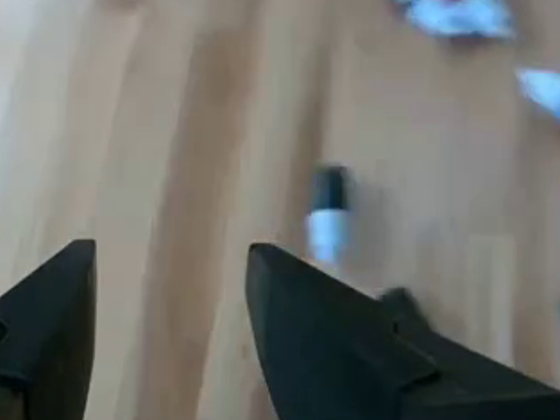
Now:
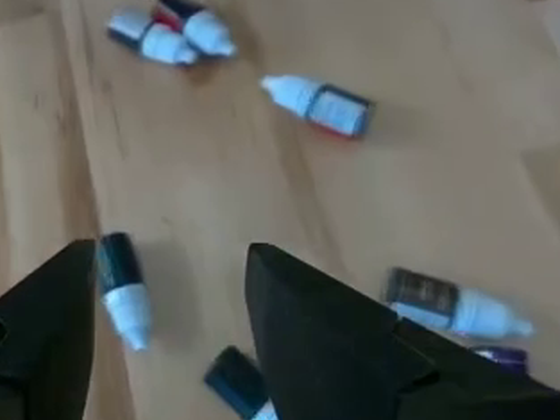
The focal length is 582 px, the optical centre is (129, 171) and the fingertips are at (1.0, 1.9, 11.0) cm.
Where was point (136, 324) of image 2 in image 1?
[333, 242]
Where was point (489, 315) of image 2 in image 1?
out of view
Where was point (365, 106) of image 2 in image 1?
out of view
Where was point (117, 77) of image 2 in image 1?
[375, 33]
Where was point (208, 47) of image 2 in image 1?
[483, 26]
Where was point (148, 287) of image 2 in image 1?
[351, 216]
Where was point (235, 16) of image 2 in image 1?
[522, 3]
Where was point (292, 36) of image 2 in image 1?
out of view
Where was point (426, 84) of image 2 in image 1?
out of view
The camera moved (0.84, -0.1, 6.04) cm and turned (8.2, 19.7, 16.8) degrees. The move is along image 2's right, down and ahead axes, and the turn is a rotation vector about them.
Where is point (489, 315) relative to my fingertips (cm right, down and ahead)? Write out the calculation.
Same point in image 1: out of view, so can't triangulate
Depth ≈ 20.9 cm
Right of the camera ≈ 13.1 cm
Down from the camera ≈ 5.3 cm
From the fingertips = (right, down, depth) - fingertips = (13.1, 5.3, 20.9) - (1.0, 1.9, 11.0) = (12.1, 3.4, 9.9) cm
Is that point where the fingertips would close? no
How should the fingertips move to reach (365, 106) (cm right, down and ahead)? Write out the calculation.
Same point in image 1: out of view, so can't triangulate
Depth ≈ 25.0 cm
Right of the camera = (x - centre x) * depth / focal length = (365 - 129) * 25.0 / 582 = 10.1 cm
Down from the camera = (y - centre y) * depth / focal length = (106 - 171) * 25.0 / 582 = -2.8 cm
From the fingertips = (right, down, depth) - fingertips = (10.1, -2.8, 25.0) - (1.0, 1.9, 11.0) = (9.1, -4.7, 14.0) cm
Is that point where the fingertips would close? no
